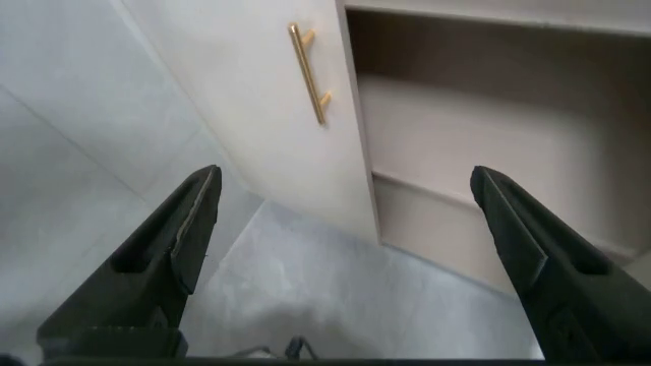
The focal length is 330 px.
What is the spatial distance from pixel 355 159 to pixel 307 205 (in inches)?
12.86

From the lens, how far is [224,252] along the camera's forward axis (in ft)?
3.38

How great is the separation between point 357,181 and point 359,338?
0.45 metres

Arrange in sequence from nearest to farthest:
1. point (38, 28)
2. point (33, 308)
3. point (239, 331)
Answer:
point (38, 28)
point (33, 308)
point (239, 331)

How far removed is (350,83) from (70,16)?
45.4 centimetres

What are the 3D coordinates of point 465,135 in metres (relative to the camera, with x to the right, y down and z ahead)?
(0.260, -0.084, 0.608)

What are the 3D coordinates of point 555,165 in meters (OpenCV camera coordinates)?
(0.377, -0.026, 0.535)

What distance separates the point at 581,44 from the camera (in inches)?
26.75

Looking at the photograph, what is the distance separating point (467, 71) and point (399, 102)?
16.4 centimetres

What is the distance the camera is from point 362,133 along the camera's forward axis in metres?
0.51

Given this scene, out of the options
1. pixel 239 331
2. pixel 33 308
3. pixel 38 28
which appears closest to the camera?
pixel 38 28

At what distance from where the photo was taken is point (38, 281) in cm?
61.6

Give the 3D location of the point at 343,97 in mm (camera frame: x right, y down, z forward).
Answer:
(27, -113, 447)

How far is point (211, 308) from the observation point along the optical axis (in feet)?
3.16

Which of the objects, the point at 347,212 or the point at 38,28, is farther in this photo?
the point at 347,212

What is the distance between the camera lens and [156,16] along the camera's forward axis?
51.4 centimetres

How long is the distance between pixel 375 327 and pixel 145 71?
776 mm

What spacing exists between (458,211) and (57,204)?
2.725 feet

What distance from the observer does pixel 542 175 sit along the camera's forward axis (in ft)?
1.74

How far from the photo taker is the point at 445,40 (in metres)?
0.77

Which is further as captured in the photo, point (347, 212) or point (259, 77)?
point (347, 212)

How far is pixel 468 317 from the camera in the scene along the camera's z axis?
0.81 m

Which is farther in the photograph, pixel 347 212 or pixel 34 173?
pixel 347 212
